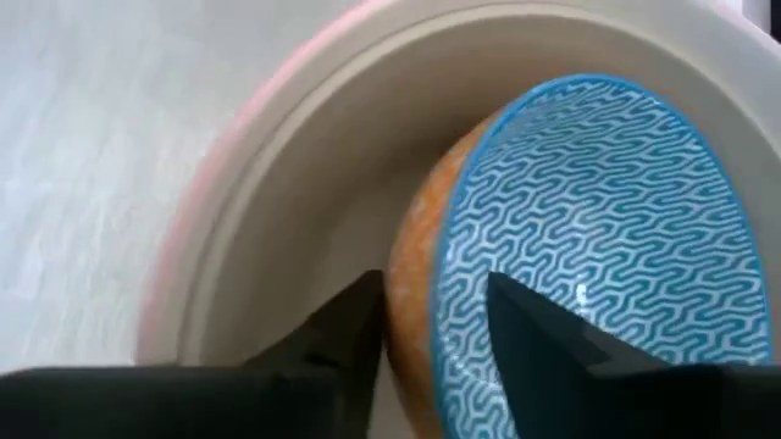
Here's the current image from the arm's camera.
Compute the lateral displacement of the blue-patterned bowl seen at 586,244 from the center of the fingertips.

right 0.05 meters

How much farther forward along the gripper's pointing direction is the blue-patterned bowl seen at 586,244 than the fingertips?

approximately 0.02 meters

